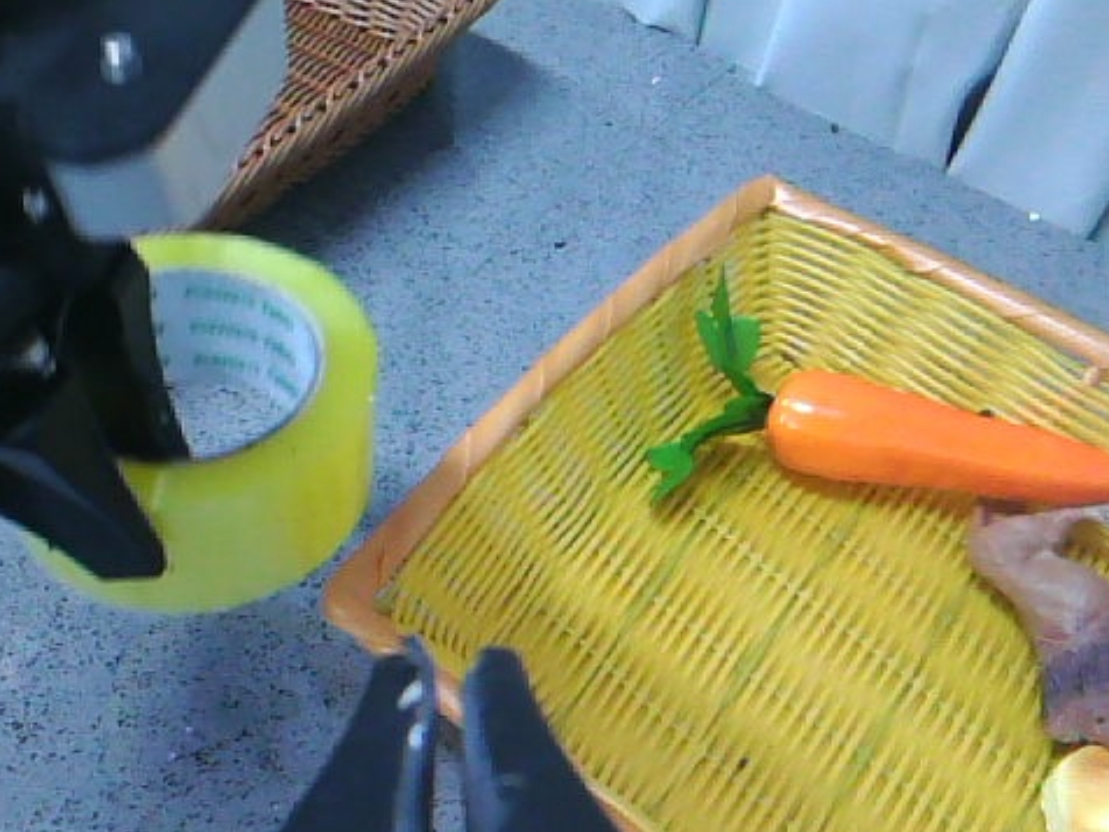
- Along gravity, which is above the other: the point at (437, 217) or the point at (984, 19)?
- The point at (984, 19)
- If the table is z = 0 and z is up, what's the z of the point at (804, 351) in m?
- 0.018 m
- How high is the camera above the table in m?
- 0.367 m
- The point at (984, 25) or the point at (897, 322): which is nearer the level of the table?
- The point at (897, 322)
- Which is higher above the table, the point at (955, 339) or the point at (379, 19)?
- The point at (955, 339)
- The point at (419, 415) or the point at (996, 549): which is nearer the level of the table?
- The point at (419, 415)
